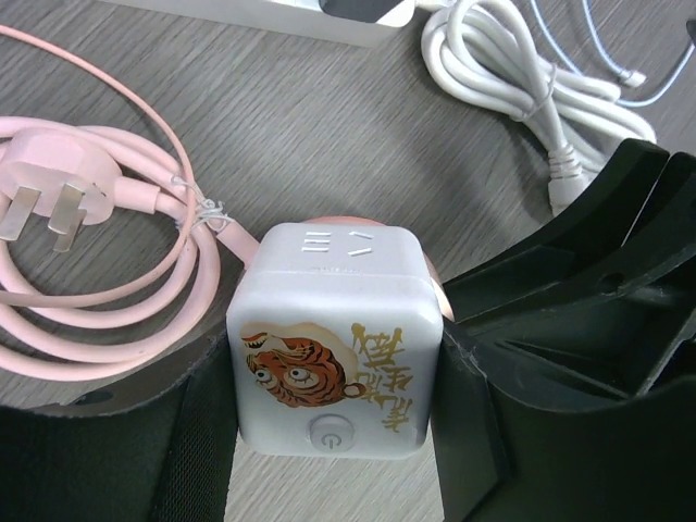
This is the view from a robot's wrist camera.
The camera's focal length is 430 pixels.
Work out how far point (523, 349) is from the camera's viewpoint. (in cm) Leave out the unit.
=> 10.5
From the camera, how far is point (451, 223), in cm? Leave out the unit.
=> 25.1
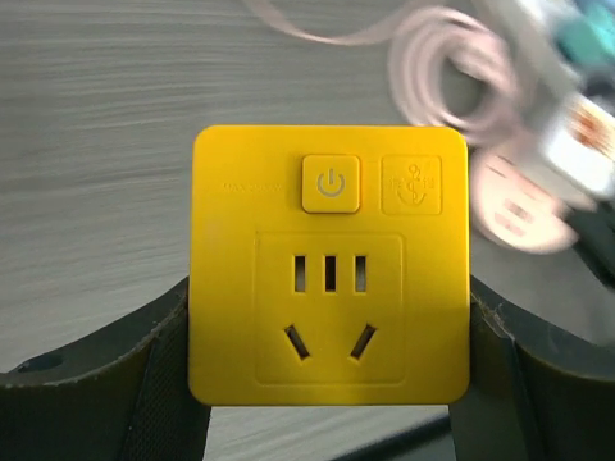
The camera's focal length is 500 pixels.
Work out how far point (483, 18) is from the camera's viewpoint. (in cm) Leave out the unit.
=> 42.0
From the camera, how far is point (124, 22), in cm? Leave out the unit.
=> 30.8
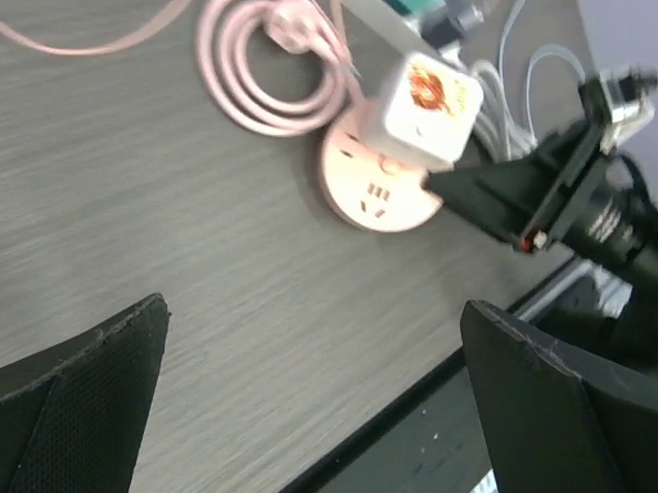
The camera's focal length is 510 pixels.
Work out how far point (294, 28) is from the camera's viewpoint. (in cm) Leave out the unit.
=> 35.8
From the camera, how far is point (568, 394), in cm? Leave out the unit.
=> 8.7
